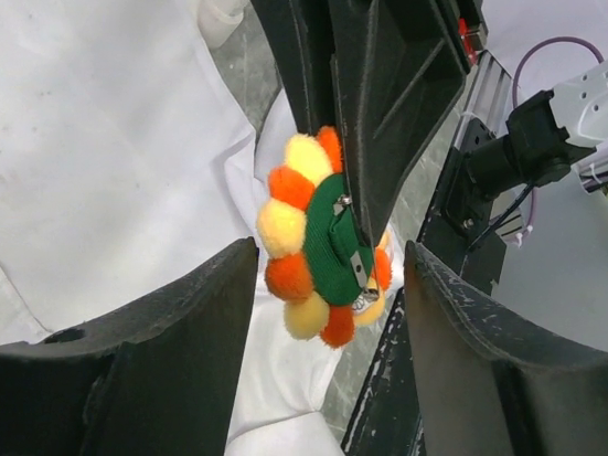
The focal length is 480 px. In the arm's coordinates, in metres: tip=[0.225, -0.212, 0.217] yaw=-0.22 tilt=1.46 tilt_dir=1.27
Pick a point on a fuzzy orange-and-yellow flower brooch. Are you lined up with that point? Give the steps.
Fuzzy orange-and-yellow flower brooch: pixel (328, 274)
Spot straight below the gripper: (328, 250)
Gap right in the picture ~ 0.001 m
Gap up in the picture ~ -0.007 m
Picture right, in the arm's axes = (cos(yaw), sin(yaw)) = (cos(-0.22), sin(-0.22)) = (0.976, -0.218)
Picture up, in the arm's axes = (-sin(yaw), cos(yaw)) = (0.218, 0.976)
Move = gap right * picture right + gap up * picture up = 0.001 * (0.976, -0.218) + (-0.007) * (0.218, 0.976) = (-0.001, -0.007) m
Target = tip + move = (0.225, -0.212) + (-0.001, -0.007) = (0.224, -0.219) m
Length of the move = sqrt((-0.001)**2 + (-0.007)**2) = 0.007 m
Lined up (within 0.02 m)? 0.007 < 0.02, so yes
